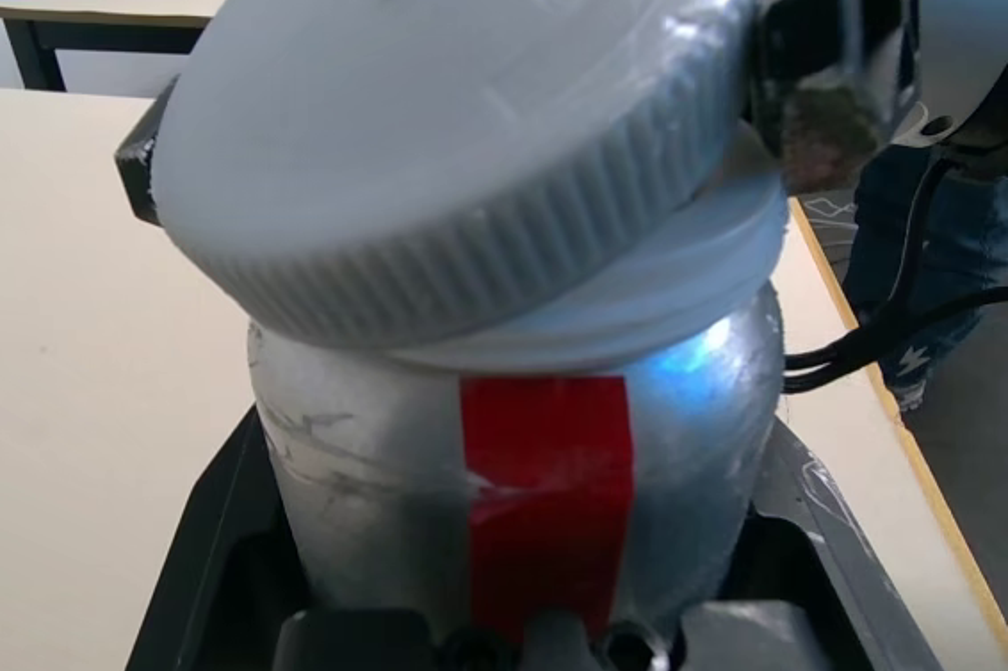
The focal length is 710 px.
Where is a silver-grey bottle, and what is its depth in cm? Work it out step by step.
Position in the image: (528, 420)
Opposite edges: (203, 271), (770, 271)
Apparent span = 770 − 203 = 567 px
True span ≈ 5.2 cm
Depth = focal length × true span ÷ apparent span = 710 × 5.2 ÷ 567 = 6.5 cm
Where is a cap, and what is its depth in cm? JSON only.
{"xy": [456, 97], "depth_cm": 5.7}
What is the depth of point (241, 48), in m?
0.08
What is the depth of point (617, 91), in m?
0.05
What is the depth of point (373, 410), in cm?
6.5
